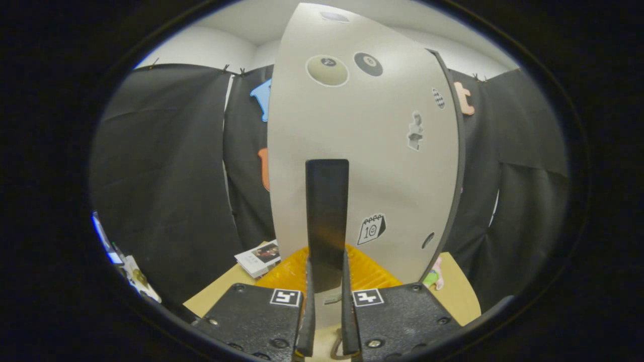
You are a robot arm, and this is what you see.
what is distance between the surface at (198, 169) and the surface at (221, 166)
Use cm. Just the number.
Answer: 17.2
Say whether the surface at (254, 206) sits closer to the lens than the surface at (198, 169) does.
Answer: no
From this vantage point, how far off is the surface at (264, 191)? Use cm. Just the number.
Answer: 91.8
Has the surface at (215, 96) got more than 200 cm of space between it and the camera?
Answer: no
